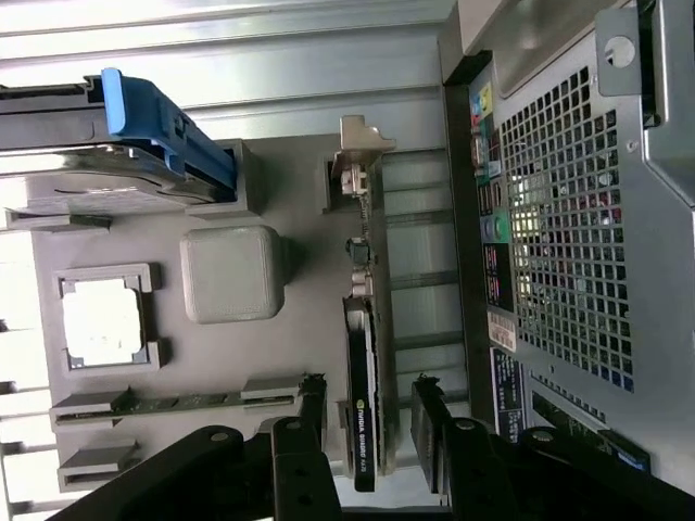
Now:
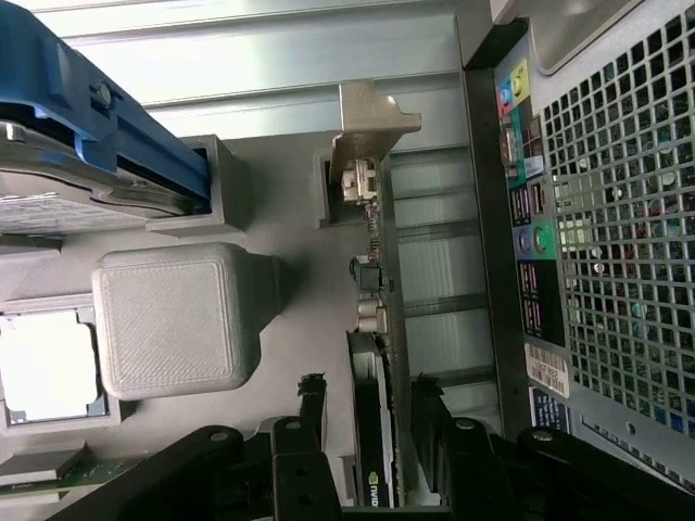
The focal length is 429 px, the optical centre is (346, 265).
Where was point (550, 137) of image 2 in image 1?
[505, 146]
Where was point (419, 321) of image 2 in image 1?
[403, 293]
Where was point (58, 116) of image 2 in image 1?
[162, 143]
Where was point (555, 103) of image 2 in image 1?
[509, 120]
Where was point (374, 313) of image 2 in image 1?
[363, 280]
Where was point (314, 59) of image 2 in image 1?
[319, 72]
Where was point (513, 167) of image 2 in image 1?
[480, 168]
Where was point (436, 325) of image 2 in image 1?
[416, 296]
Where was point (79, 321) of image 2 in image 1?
[126, 287]
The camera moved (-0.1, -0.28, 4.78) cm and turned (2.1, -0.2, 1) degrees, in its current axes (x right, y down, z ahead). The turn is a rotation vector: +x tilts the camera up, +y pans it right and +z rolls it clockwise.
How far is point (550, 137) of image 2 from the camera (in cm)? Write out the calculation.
Match in image 1: (505, 146)
Lens distortion: small
Without the rotation = (505, 146) rotated by (-2.1, 0.2, -1) degrees = (503, 160)
Parallax in x = 503 − 550 = -47 px
Pixels from centre = 503 − 346 = 157 px
Depth = (focal length × move right − pixels from centre × move ahead) / parallax = (429 × (-0.1) − 157 × 4.78) / (-47) = (-42.9 − 750.46) / (-47) = -793.36 / (-47) = 16.9 cm
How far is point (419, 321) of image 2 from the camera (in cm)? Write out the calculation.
Match in image 1: (403, 293)
Lens distortion: small
Without the rotation = (403, 293) rotated by (-2.1, 0.2, -1) degrees = (405, 308)
Parallax in x = 405 − 419 = -14 px
Pixels from centre = 405 − 346 = 59 px
Depth = (focal length × move right − pixels from centre × move ahead) / parallax = (429 × (-0.1) − 59 × 4.78) / (-14) = (-42.9 − 282.02) / (-14) = -324.92 / (-14) = 23.2 cm
